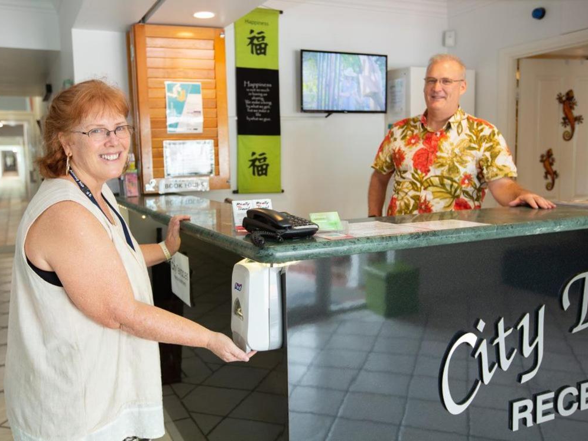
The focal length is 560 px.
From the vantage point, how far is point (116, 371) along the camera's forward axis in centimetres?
150

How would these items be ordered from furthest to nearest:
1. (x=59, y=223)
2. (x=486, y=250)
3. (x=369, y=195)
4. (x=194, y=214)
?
(x=369, y=195), (x=194, y=214), (x=486, y=250), (x=59, y=223)

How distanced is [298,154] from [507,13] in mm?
2252

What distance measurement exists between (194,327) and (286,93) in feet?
12.5

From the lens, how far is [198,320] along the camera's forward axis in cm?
213

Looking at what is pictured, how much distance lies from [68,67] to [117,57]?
0.46 meters

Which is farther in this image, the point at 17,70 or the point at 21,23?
the point at 17,70

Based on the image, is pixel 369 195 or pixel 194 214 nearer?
pixel 194 214

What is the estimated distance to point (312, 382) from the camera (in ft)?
4.85

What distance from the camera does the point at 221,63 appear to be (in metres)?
3.83

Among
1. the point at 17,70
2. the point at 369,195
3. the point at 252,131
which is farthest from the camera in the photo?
the point at 17,70

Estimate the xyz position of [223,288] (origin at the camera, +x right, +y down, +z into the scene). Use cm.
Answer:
(-24, 23, 186)

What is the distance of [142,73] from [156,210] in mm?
1592

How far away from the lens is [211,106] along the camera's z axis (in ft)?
12.7

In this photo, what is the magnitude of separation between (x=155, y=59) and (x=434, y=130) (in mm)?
1895

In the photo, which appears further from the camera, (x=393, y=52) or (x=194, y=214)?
(x=393, y=52)

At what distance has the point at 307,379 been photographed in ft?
4.82

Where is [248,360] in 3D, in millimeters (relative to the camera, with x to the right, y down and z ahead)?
(-128, 395, 1571)

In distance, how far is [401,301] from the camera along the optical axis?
63.1 inches

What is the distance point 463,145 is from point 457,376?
4.51 feet

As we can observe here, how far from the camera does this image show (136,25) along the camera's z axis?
3553 millimetres

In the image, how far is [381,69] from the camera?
16.9 ft

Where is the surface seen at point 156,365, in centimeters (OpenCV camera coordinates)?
(-39, 42, 160)
